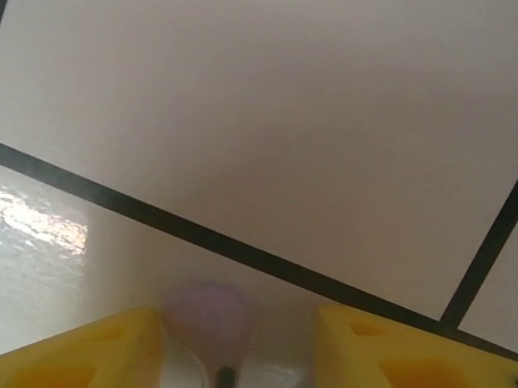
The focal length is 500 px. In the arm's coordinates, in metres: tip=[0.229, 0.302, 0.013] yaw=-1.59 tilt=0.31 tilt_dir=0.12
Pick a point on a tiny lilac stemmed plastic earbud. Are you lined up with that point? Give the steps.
Tiny lilac stemmed plastic earbud: pixel (207, 318)
Going straight down, the gripper lands at: (236, 326)
Error right in the image ≈ -0.006 m
Error up in the image ≈ 0.002 m
Image right, in the arm's axes = (cos(yaw), sin(yaw)) = (cos(-1.59), sin(-1.59)) = (-0.019, -1.000)
Image up, in the arm's axes = (-sin(yaw), cos(yaw)) = (1.000, -0.019)
Move = error right · image right + error up · image up = -0.006 · (-0.019, -1.000) + 0.002 · (1.000, -0.019) = (0.002, 0.006) m
New position = tip + move = (0.229, 0.302) + (0.002, 0.006) = (0.231, 0.308) m
Distance to move = √(0.002² + 0.006²) = 0.006 m
Lined up (within 0.02 m)? 0.006 < 0.02, so yes
